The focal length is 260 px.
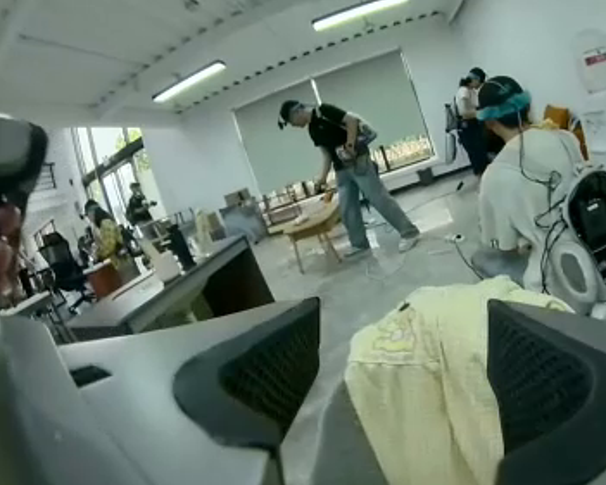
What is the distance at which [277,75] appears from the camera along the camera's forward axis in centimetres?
417.5

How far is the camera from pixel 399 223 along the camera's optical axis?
90.24 inches

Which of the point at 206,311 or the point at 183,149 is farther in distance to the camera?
the point at 183,149

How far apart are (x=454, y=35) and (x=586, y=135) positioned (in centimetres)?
328.8

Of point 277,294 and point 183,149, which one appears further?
point 183,149

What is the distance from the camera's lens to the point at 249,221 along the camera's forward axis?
16.874ft

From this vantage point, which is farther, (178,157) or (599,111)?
(178,157)

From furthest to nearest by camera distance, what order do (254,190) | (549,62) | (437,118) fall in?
(254,190)
(437,118)
(549,62)

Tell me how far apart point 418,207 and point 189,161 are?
14.821ft

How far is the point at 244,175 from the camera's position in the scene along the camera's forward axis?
5027mm

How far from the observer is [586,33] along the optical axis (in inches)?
26.15

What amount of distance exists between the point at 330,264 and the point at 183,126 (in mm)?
4327

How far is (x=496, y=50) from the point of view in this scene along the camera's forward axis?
2120 millimetres

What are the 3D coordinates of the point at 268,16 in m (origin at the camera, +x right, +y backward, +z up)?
(-0.584, -2.336, 2.410)

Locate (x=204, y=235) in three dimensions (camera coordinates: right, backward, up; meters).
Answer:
(-0.451, -1.261, 0.022)

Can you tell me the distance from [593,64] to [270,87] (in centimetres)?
467.4

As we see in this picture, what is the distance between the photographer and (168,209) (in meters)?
5.844

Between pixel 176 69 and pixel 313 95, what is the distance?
219.8cm

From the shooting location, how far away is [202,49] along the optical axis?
2.732m

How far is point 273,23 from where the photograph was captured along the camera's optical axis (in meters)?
2.767

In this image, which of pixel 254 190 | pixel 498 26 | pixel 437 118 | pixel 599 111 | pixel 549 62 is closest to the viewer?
pixel 599 111

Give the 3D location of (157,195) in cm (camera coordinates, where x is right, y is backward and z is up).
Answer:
(-326.6, -589.3, 89.0)

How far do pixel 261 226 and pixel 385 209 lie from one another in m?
3.375
